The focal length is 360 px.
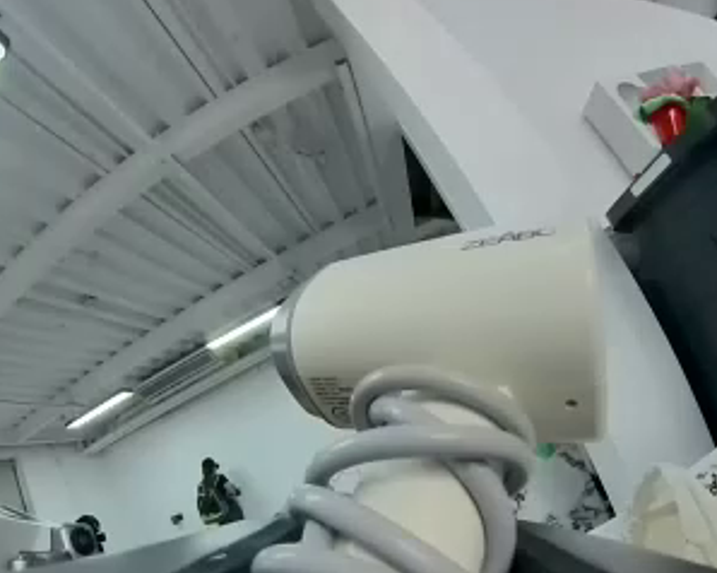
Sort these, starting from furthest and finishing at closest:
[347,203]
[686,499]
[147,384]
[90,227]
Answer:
[147,384]
[347,203]
[90,227]
[686,499]

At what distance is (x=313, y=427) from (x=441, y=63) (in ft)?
13.565

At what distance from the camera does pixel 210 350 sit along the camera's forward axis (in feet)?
13.638

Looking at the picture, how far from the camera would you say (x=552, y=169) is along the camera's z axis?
852 millimetres

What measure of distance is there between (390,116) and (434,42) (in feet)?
3.804

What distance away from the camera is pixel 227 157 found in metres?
2.290

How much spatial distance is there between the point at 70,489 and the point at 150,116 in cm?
521.4

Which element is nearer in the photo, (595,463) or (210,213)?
(595,463)

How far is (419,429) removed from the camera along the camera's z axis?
90 millimetres

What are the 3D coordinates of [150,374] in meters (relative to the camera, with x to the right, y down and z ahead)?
(-2.581, 1.010, 4.126)

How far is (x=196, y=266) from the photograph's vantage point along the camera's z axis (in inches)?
123.42

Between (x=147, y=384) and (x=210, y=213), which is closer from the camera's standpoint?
(x=210, y=213)

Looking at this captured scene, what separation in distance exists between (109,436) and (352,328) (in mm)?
5820

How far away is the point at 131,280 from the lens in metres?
2.833

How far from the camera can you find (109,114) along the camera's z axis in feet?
5.301

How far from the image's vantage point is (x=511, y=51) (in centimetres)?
218.4

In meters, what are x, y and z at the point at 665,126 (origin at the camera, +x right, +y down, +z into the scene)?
(0.560, -0.324, 0.531)

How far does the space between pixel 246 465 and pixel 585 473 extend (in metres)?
4.359

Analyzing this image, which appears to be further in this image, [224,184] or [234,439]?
[234,439]

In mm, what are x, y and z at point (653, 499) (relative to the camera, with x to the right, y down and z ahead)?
(451, 315, 390)

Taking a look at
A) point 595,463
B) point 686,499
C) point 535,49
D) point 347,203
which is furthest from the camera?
point 347,203

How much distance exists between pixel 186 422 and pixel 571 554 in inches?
208.72

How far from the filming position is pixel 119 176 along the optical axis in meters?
1.866
